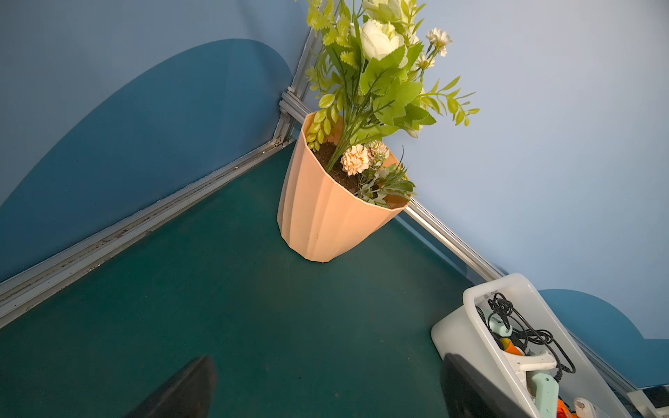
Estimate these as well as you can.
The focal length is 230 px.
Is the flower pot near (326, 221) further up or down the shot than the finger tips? Up
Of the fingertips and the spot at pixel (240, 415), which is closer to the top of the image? The fingertips
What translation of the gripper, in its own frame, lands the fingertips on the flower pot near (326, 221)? Left: 5 mm, down: 54 mm, forward: 229 mm
